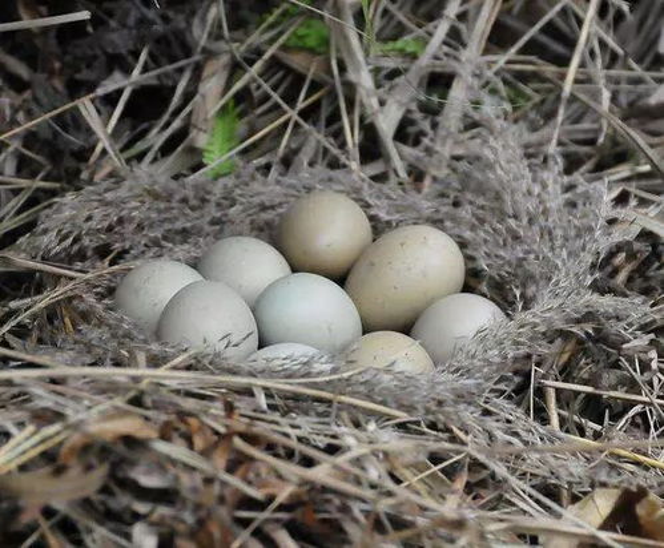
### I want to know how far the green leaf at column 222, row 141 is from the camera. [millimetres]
678 millimetres

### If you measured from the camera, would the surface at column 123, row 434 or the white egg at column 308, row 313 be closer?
the surface at column 123, row 434

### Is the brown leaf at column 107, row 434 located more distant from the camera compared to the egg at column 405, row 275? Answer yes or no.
no

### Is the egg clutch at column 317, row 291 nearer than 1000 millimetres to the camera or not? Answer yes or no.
yes

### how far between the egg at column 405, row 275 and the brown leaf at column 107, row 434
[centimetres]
17.3 centimetres

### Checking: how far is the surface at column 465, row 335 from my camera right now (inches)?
22.5 inches

